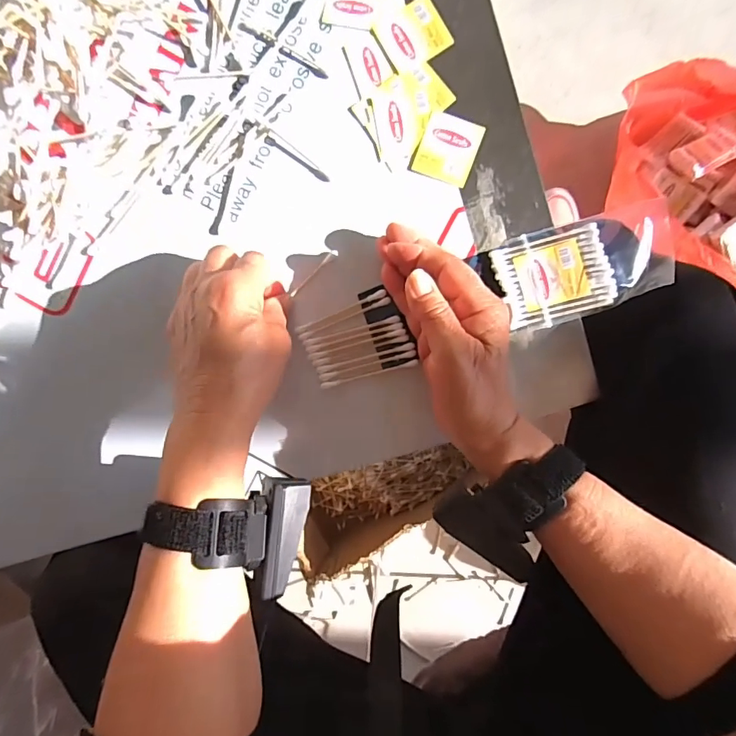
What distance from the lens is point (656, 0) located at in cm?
74.9

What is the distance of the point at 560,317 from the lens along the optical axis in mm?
335

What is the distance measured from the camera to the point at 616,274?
1.070ft

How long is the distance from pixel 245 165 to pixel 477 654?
42.9 cm

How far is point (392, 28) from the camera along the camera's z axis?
1.091 ft

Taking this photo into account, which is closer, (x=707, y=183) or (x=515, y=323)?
(x=515, y=323)

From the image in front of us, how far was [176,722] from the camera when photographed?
0.215 meters

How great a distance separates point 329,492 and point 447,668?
0.421m

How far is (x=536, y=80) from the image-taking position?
77.1 centimetres

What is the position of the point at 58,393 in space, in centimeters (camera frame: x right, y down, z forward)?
(-24.3, 2.0, 37.3)

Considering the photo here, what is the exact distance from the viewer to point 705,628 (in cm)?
23.0

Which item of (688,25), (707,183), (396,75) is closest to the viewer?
(396,75)

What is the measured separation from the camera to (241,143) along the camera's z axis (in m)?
0.345

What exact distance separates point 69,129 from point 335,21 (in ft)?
0.694

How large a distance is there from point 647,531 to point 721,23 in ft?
2.919

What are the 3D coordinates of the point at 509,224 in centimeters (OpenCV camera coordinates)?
(10.1, -10.2, 33.7)

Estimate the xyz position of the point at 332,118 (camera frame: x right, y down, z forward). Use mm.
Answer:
(-25, -179, 340)

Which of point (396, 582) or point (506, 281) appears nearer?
point (506, 281)

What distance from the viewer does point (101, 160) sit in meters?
0.347

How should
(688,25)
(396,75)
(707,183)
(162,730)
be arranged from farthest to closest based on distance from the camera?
(688,25), (707,183), (396,75), (162,730)

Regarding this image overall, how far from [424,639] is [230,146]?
0.810 metres

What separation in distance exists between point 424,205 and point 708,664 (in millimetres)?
310

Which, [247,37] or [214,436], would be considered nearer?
[214,436]
